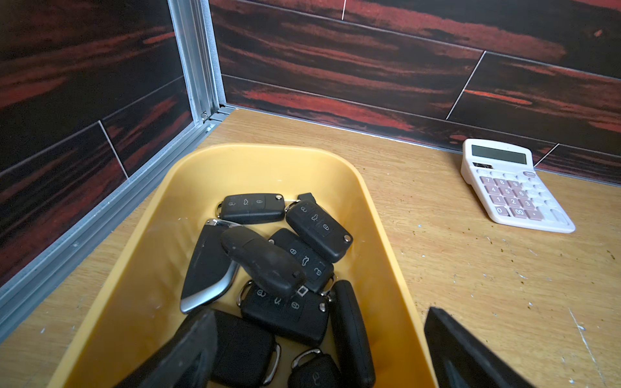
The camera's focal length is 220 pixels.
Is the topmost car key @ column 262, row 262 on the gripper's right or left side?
Left
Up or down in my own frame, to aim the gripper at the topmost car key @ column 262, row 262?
Down
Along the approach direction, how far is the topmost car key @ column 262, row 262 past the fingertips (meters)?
0.061 meters
